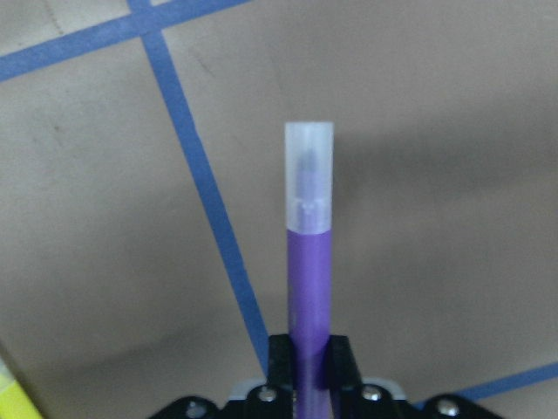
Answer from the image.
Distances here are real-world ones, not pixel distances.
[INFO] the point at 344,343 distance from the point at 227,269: 3.3 inches
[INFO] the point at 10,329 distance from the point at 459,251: 9.5 inches
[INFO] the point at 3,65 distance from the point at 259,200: 5.2 inches
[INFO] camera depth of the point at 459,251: 8.4 inches
